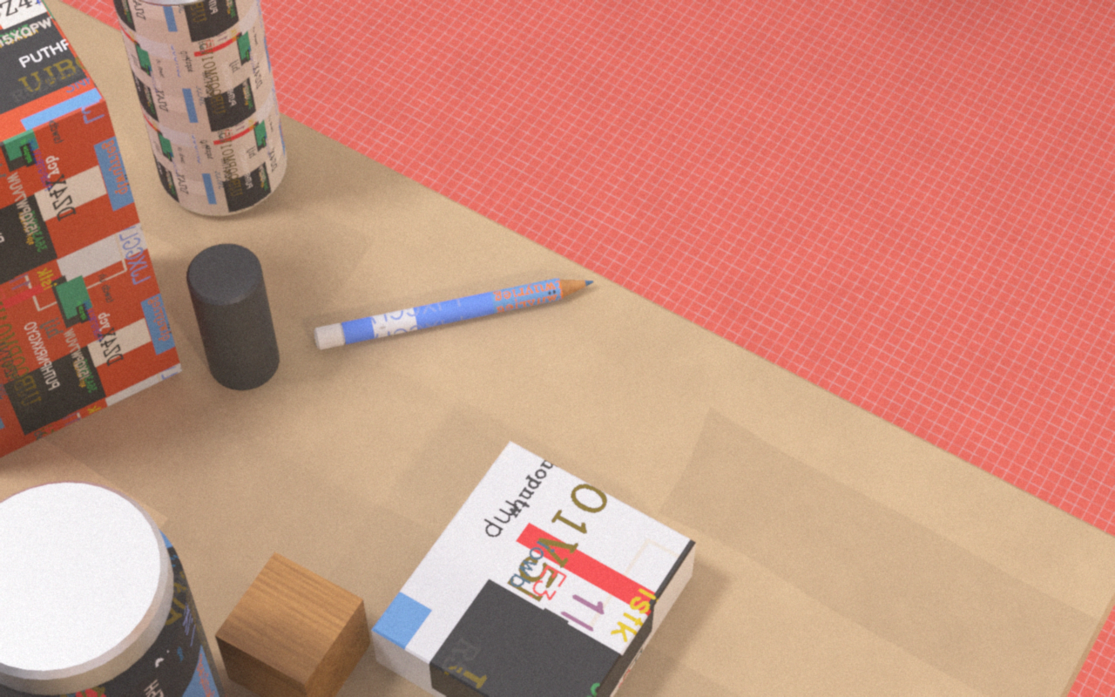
What's the depth to the pen located at x=445, y=312 in mm? Answer: Approx. 798 millimeters
What is the distance between the cylinder located at x=233, y=315 and the pen located at x=445, y=312, measured point to point in mm? Answer: Approx. 93 millimeters
camera to the block located at x=293, y=633 distance pls
(Unit: mm) Answer: Approx. 692 millimeters
Estimate, in the real 3D scene, the distance from the block located at x=293, y=633 to the box located at x=534, y=590. (Unit: mm) Answer: Approx. 85 millimeters
quick check: the box located at x=534, y=590 or the spot at x=146, y=185 closer to cam? Answer: The box located at x=534, y=590
What is the distance between the camera and the cylinder located at x=233, y=315 in mm? Answer: Approx. 743 millimeters
What's the distance to the spot at x=937, y=347 from the camera position in mm? Answer: Approx. 1825 millimeters
